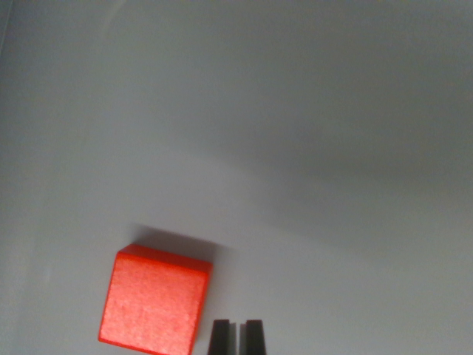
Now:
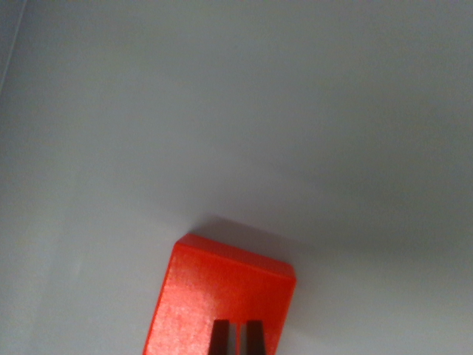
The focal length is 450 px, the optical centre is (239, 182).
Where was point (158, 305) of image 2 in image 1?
[107, 300]
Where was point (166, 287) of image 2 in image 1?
[112, 286]
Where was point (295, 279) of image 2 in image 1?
[208, 274]
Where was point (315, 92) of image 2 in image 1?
[221, 131]
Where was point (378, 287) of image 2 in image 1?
[277, 275]
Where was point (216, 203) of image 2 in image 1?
[152, 219]
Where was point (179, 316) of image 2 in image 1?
[123, 306]
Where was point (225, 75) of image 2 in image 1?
[152, 121]
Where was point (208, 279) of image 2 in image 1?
[143, 277]
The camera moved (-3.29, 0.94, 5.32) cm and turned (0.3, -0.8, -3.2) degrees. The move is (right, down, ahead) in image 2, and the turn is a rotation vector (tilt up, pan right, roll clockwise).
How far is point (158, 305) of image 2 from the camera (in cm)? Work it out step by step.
Same point in image 1: (107, 300)
Lens distortion: small
With the camera's turn undone = (107, 300) rotated by (-0.3, 0.8, 3.2) degrees = (107, 295)
Disparity in x = 107 - 158 = -51 px
Pixels from centre = 107 - 239 = -132 px
Depth = (focal length * move right - pixels from centre * move ahead) / disparity = (450 * (-3.29) - (-132) * 5.32) / (-51) = (-1480.5 - (-702.24)) / (-51) = -778.26 / (-51) = 15.3 cm
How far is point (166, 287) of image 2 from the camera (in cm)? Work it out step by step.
Same point in image 1: (112, 286)
Lens distortion: small
With the camera's turn undone = (112, 286) rotated by (-0.3, 0.8, 3.2) degrees = (113, 281)
Disparity in x = 113 - 166 = -53 px
Pixels from centre = 113 - 239 = -126 px
Depth = (focal length * move right - pixels from centre * move ahead) / disparity = (450 * (-3.29) - (-126) * 5.32) / (-53) = (-1480.5 - (-670.32)) / (-53) = -810.18 / (-53) = 15.3 cm
